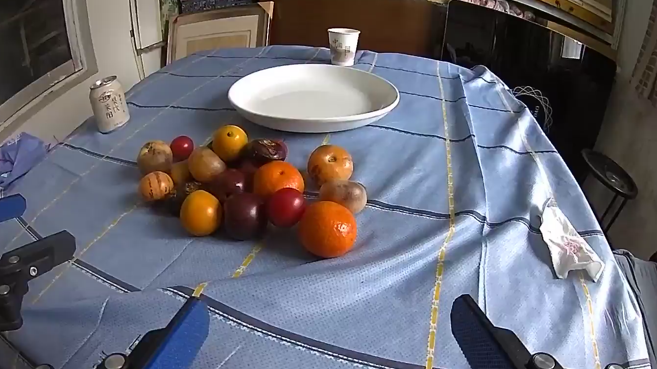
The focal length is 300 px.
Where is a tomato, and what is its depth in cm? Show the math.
Position in the image: (286, 203)
Edge pixels: (286, 187), (286, 227)
Apparent size = 227 - 187 = 40 px
Actual size ~ 3.2 cm
Distance from the camera = focal length * actual size / apparent size = 300 * 3.2 / 40 = 24.0 cm
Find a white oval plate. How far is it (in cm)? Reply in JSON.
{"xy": [300, 97], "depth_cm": 46.8}
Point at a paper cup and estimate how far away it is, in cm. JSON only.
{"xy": [344, 40], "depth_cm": 59.2}
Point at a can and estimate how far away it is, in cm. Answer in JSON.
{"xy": [107, 95], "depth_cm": 37.1}
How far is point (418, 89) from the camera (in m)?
0.547
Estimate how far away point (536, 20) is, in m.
1.045
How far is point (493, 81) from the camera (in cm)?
59.8
